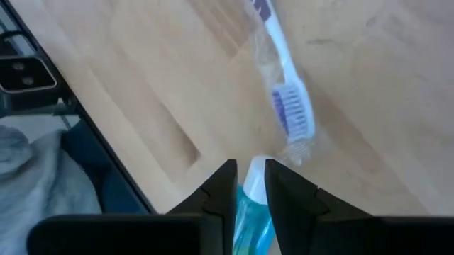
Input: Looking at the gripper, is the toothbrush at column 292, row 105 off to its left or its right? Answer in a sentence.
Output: In this image, the toothbrush at column 292, row 105 sits on the gripper's right.
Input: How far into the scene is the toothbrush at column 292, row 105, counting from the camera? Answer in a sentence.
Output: The toothbrush at column 292, row 105 lies at roughly 12.7 cm from the camera.
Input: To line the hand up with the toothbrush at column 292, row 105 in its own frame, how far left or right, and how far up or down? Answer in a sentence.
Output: To center the toothbrush at column 292, row 105 on the tool axis, the gripper moves 2.5 cm right and 2.3 cm up.
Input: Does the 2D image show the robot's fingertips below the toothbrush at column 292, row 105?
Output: Yes.
